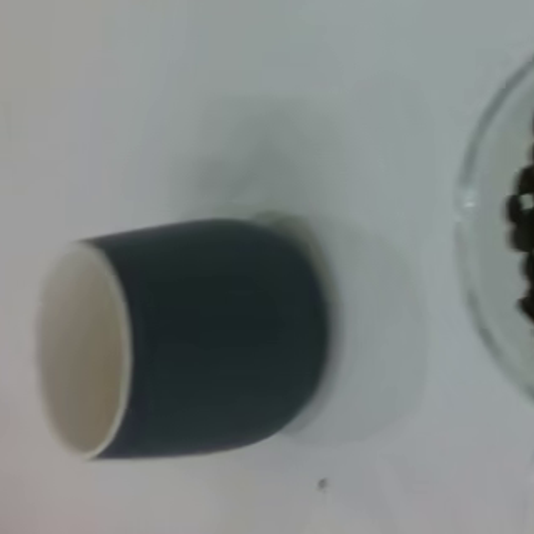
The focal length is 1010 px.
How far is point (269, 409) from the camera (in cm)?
39.5
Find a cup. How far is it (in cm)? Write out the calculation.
Pixel: (182, 334)
Edges: (37, 355), (327, 322)
Apparent size = √((327 - 37)² + (355 - 322)²) = 292 px
Actual size ≈ 11.4 cm
Depth = focal length × actual size / apparent size = 1010 × 11.4 / 292 = 39.4 cm
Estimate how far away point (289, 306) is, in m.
0.40
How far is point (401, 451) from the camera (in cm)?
38.2
